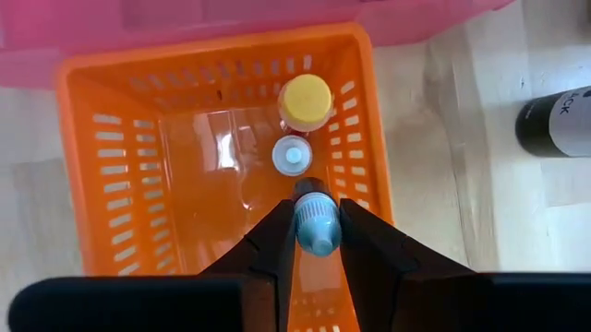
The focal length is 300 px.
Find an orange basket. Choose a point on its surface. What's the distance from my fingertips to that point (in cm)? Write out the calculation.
Where the fingertips would meet: at (322, 215), depth ≈ 10.9 cm
Orange basket: at (92, 184), depth ≈ 11.0 cm
Ahead = object depth − fingertip depth = 11.0 − 10.9 = 0.1 cm
Right of the fingertips ≈ -8.5 cm
Down from the fingertips ≈ -1.1 cm
Straight-line distance = √(ahead² + right² + down²) = √(0.1² + (-8.5)² + (-1.1)²) = 8.6 cm
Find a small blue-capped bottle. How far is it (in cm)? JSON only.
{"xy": [317, 226], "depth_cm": 9.3}
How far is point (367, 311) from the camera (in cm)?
7.8
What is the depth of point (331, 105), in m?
0.099
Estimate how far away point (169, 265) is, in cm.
15.3
